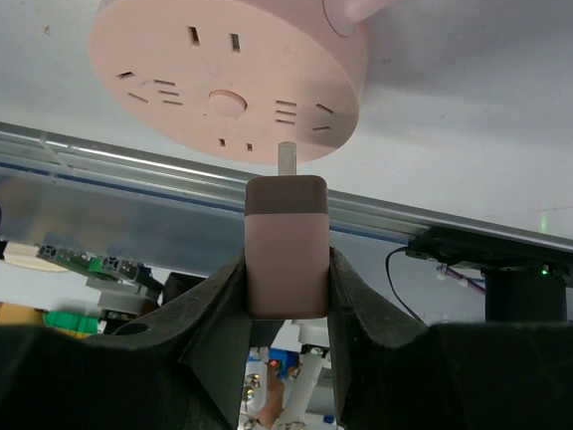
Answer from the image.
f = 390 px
Q1. how far between the surface at (61, 314) and the surface at (130, 295)
Measure in m. Return JSON.
A1. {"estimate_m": 1.378}

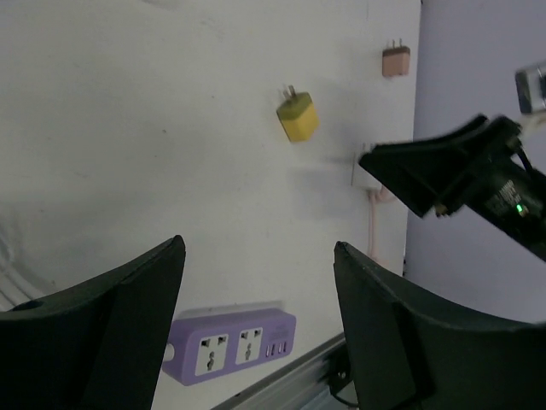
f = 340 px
Q2. how far between the surface at (101, 161) and the surface at (407, 323)
Measure in m. Return JSON.
A2. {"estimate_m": 0.244}

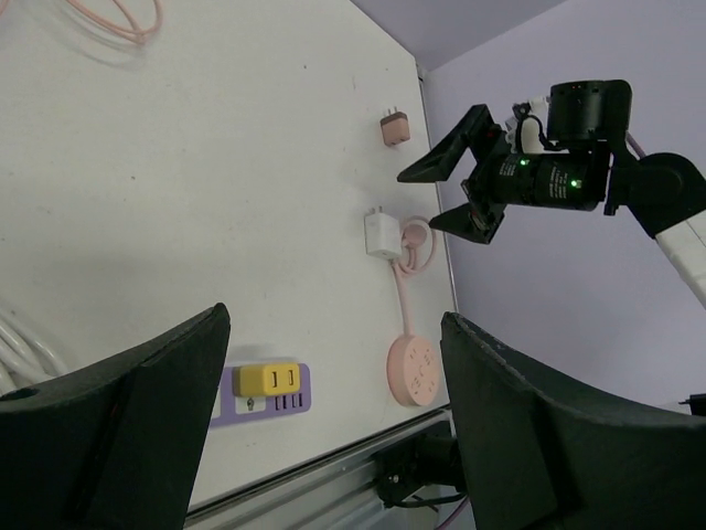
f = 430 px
Q3. how far between the surface at (100, 329) and the surface at (91, 405)
Measure in m. Return JSON.
A3. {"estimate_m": 0.298}

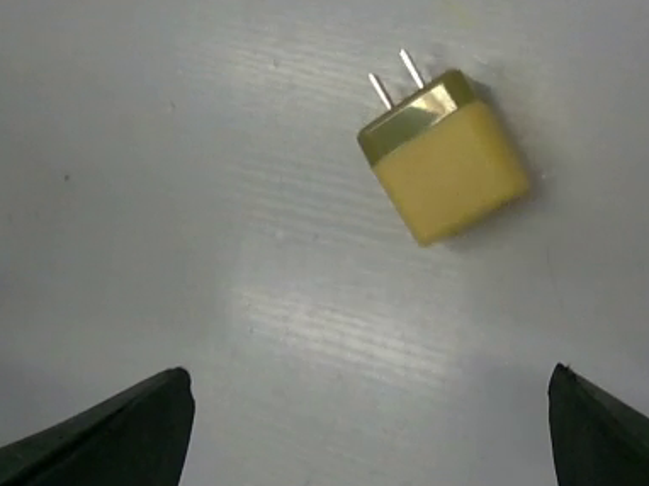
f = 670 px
Q4. how far between the surface at (495, 293) and the surface at (444, 332)
Measure in m. Return JSON.
A4. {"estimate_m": 0.024}

